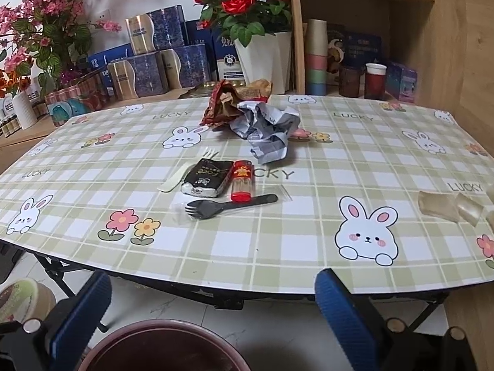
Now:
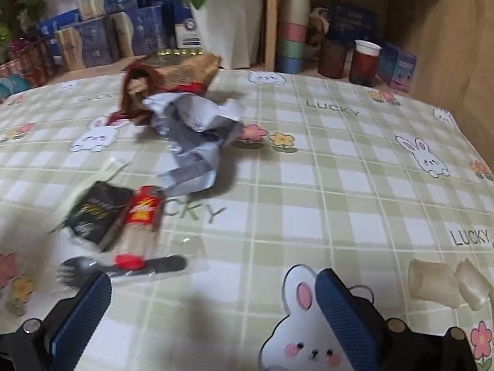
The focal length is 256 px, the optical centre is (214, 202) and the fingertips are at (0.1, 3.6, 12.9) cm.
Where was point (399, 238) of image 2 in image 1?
[408, 185]
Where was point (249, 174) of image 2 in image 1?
[305, 155]
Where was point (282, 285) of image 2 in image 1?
[338, 206]
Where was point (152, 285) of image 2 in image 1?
[258, 211]
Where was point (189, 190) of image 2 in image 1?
[271, 159]
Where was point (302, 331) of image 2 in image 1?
[357, 228]
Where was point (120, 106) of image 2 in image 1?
[212, 112]
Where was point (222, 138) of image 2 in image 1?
[286, 130]
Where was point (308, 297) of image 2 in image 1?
[355, 211]
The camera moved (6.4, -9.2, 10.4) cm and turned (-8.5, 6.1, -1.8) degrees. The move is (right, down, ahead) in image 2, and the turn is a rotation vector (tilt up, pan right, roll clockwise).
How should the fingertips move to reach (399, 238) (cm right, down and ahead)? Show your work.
Same point in image 1: (408, 185)
Lens distortion: too large to triangulate
Depth ≈ 19.1 cm
Right of the camera ≈ 17.3 cm
Down from the camera ≈ 3.4 cm
Offset = (right, down, depth) − fingertips = (17.3, 3.4, 19.1) − (0.1, 3.6, 12.9) = (17.2, -0.2, 6.2) cm
If I closed now, would that point be between the fingertips? no
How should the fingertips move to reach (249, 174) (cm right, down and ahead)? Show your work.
Same point in image 1: (305, 155)
Lens distortion: too large to triangulate
Depth ≈ 25.2 cm
Right of the camera = (x − centre x) × depth ÷ focal length = (249 − 214) × 25.2 ÷ 256 = 3.4 cm
Down from the camera = (y − centre y) × depth ÷ focal length = (174 − 202) × 25.2 ÷ 256 = -2.8 cm
Offset = (right, down, depth) − fingertips = (3.4, -2.8, 25.2) − (0.1, 3.6, 12.9) = (3.3, -6.4, 12.3) cm
If I closed now, would that point be between the fingertips? no
